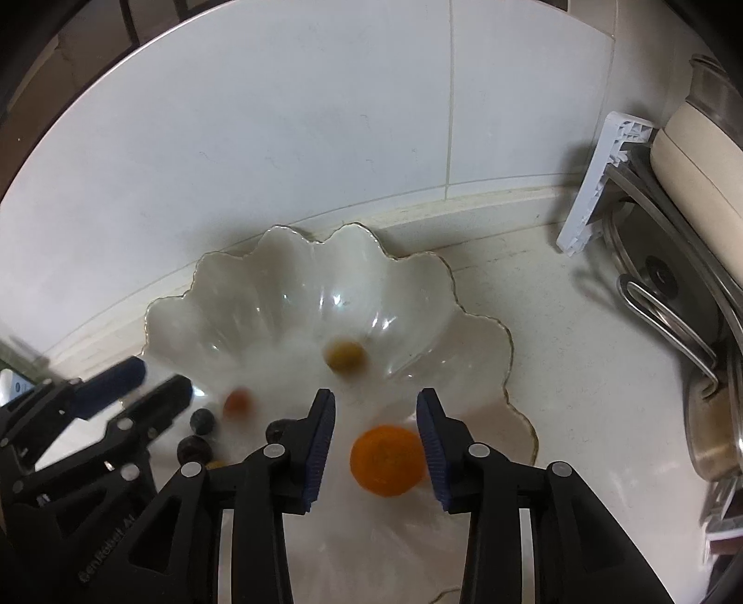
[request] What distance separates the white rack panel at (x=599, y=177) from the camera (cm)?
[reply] 15.5
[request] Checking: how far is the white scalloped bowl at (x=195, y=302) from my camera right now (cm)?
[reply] 20.1
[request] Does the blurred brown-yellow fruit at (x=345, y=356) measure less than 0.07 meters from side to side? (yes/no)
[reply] Yes
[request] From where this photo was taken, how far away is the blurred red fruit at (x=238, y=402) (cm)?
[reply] 20.3
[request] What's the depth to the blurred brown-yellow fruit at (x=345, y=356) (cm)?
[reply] 21.3
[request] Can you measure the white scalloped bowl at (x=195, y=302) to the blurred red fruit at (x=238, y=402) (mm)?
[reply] 88
